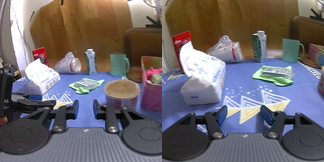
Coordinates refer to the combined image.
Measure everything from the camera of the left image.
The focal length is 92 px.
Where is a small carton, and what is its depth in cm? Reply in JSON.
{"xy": [91, 61], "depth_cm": 45.3}
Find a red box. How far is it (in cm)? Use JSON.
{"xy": [40, 55], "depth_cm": 52.8}
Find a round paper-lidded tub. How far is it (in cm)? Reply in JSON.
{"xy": [121, 93], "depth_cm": 18.0}
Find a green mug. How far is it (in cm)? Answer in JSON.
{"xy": [119, 65], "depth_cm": 39.2}
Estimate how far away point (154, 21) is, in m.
0.309
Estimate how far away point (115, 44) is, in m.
0.464
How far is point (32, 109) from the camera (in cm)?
15.5
